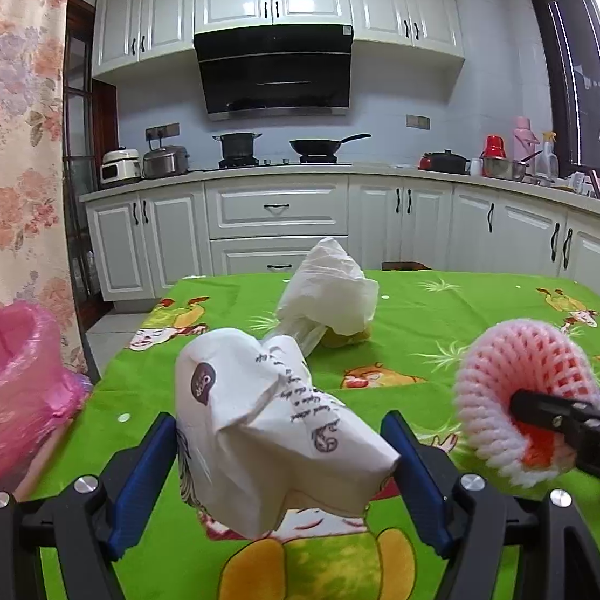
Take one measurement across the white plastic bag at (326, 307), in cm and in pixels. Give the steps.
Real size ≈ 7.7 cm
Opposite edges: (289, 283), (363, 330)
Apparent size = √((363 - 289)² + (330 - 283)²) = 88 px
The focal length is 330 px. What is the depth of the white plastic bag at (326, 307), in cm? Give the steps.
Distance = focal length · real size / apparent size = 330 · 7.7 / 88 = 28.9 cm
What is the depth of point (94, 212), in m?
1.641
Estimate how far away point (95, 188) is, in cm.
191.6
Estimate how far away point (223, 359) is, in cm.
10.7
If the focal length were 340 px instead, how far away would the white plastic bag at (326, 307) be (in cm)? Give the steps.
Distance = focal length · real size / apparent size = 340 · 7.7 / 88 = 29.8 cm
